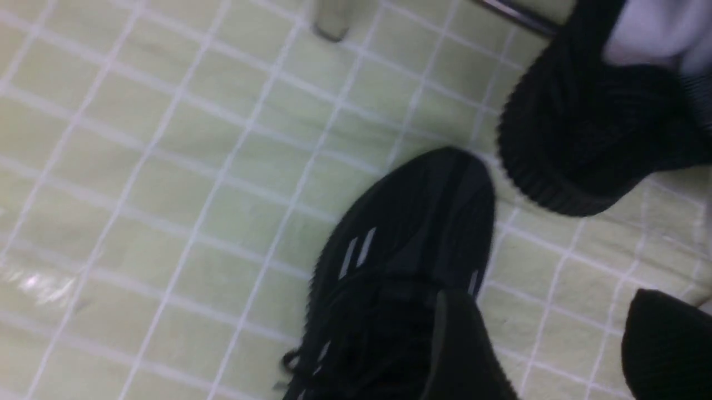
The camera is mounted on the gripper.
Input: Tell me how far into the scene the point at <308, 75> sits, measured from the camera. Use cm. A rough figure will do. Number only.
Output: 34
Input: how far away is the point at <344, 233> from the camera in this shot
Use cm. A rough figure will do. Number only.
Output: 31
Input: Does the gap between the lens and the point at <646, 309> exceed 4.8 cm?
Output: Yes
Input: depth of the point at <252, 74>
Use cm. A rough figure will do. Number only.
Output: 34
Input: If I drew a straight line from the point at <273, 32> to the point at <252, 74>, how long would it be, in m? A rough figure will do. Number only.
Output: 0.03
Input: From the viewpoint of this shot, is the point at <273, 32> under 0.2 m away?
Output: No
